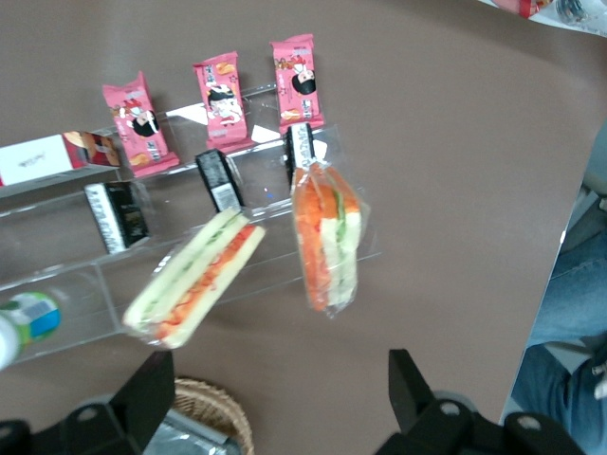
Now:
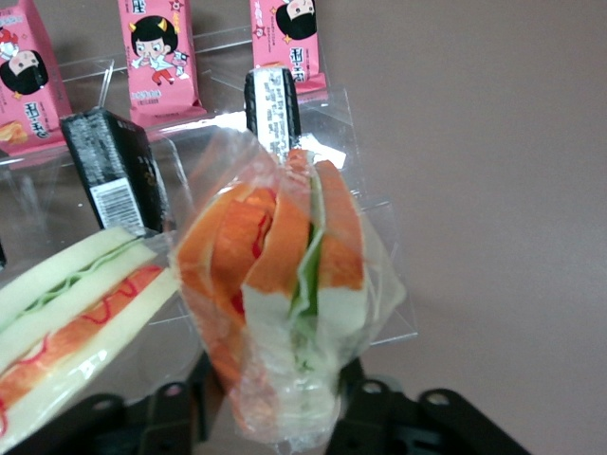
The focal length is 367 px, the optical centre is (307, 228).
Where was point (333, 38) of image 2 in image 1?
[323, 85]
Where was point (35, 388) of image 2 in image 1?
[220, 274]
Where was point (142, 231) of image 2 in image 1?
[240, 210]
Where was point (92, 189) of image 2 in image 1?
[212, 189]
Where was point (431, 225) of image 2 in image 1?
[392, 200]
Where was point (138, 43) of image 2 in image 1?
[212, 102]
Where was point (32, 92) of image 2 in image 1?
[151, 135]
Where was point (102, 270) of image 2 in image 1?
[230, 228]
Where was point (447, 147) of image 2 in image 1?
[400, 150]
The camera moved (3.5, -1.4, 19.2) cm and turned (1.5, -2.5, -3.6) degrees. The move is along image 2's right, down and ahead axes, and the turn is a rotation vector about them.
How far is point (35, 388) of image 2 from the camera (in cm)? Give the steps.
Match in image 1: (220, 274)
Lens distortion: small
Corrected for the turn = (220, 274) rotated by (-1.5, 2.5, 3.6) degrees = (233, 278)
Parallax in x = 233 − 35 = 198 px
Pixels from centre = 233 − 307 = -74 px
Depth = (focal length × move right − pixels from centre × move ahead) ÷ parallax = (367 × 3.5 − (-74) × 19.2) ÷ 198 = (1284.5 − (-1420.8)) ÷ 198 = 2705.3 ÷ 198 = 13.7 cm
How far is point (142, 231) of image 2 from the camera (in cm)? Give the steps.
Match in image 1: (240, 210)
Lens distortion: small
Corrected for the turn = (240, 210) rotated by (-1.5, 2.5, 3.6) degrees = (257, 216)
Parallax in x = 257 − 142 = 115 px
Pixels from centre = 257 − 307 = -50 px
Depth = (focal length × move right − pixels from centre × move ahead) ÷ parallax = (367 × 3.5 − (-50) × 19.2) ÷ 115 = (1284.5 − (-960)) ÷ 115 = 2244.5 ÷ 115 = 19.5 cm
